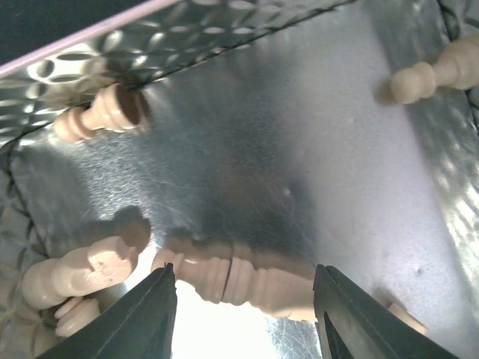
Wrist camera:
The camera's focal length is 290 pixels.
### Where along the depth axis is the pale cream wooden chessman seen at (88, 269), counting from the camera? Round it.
~0.10 m.

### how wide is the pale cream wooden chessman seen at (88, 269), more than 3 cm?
No.

